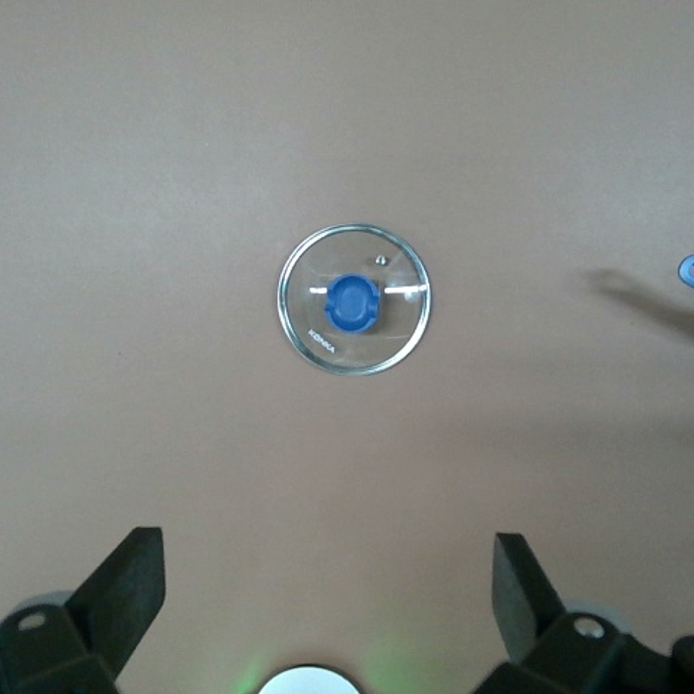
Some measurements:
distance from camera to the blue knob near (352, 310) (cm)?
~59.1 cm.
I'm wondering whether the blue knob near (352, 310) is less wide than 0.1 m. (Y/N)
Y.
